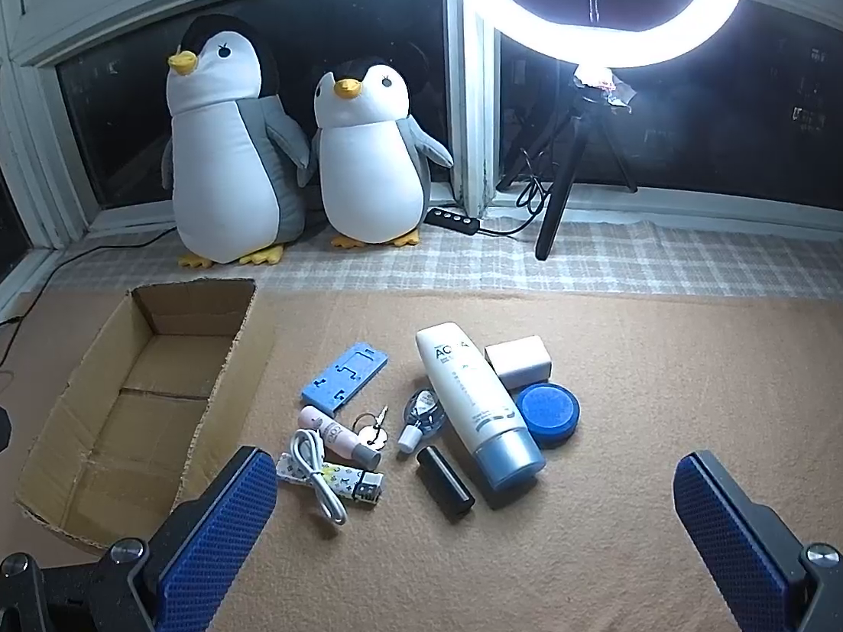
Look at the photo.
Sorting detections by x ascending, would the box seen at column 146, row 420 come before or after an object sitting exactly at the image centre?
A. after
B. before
B.
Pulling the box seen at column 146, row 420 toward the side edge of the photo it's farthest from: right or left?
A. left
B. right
B.
